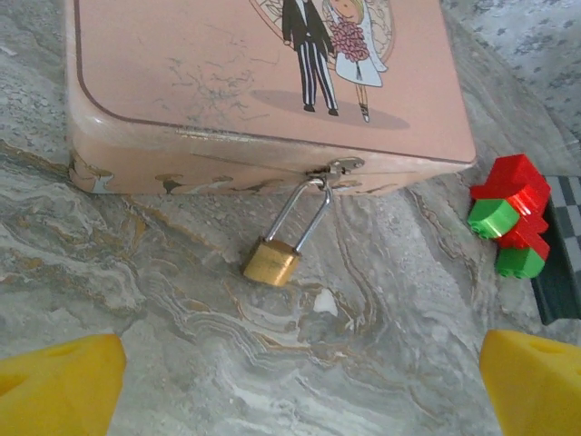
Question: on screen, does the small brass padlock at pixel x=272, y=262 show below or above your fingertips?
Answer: above

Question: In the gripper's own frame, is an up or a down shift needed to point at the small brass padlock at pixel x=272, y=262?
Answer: down

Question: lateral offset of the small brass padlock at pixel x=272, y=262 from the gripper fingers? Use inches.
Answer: left 0.6 inches

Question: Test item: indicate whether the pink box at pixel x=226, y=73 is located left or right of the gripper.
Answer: left

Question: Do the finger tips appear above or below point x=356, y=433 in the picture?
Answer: above

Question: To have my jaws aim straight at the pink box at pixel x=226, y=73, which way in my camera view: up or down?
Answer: up

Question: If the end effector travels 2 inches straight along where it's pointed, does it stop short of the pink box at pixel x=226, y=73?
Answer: yes

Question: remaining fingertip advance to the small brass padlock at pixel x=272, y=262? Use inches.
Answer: approximately 4.4 inches

